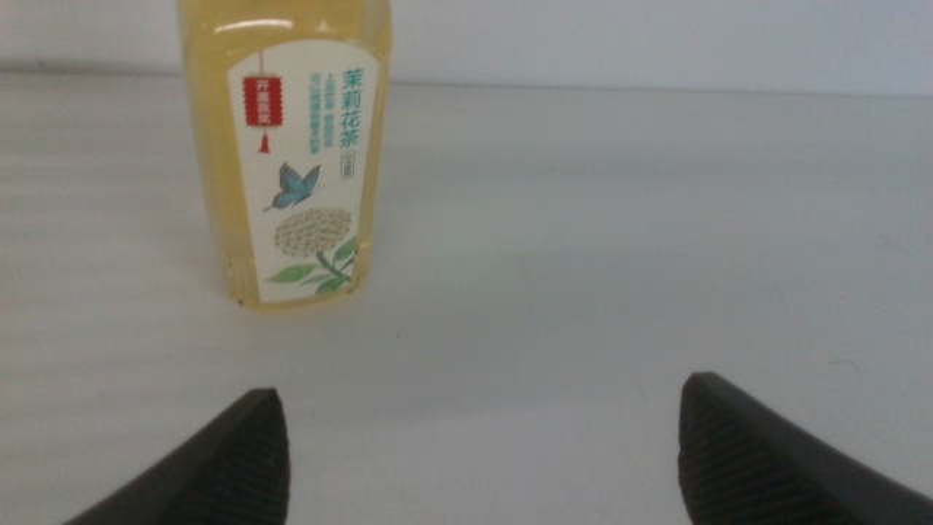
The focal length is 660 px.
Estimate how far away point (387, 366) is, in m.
0.28
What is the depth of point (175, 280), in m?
0.29
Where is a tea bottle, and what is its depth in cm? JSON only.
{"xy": [299, 161], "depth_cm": 22.6}
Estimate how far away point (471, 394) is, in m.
0.28
